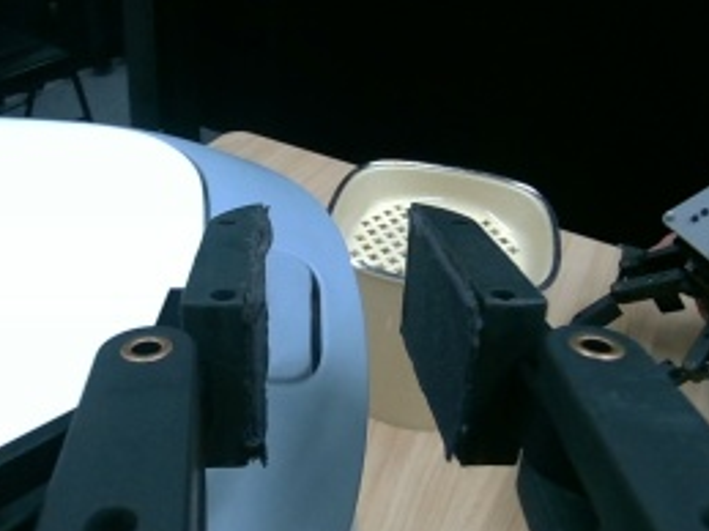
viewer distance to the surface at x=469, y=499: 375 millimeters.
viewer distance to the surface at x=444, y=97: 1243 millimeters.
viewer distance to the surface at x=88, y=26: 1962 millimeters.
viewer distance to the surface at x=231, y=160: 182 millimeters.
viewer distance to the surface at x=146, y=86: 1653 millimeters.
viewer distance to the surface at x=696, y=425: 64 millimeters.
